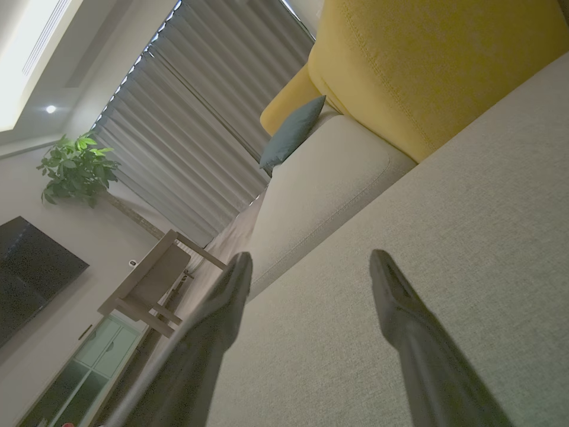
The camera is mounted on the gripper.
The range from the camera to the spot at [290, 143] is 1.72 meters.
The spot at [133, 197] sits 4.15 meters from the camera.
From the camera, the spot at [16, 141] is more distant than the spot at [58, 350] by 1.04 meters.
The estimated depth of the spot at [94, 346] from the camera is 2.16 meters.
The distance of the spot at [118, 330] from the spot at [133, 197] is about 2.24 meters.
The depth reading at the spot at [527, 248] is 0.20 meters.
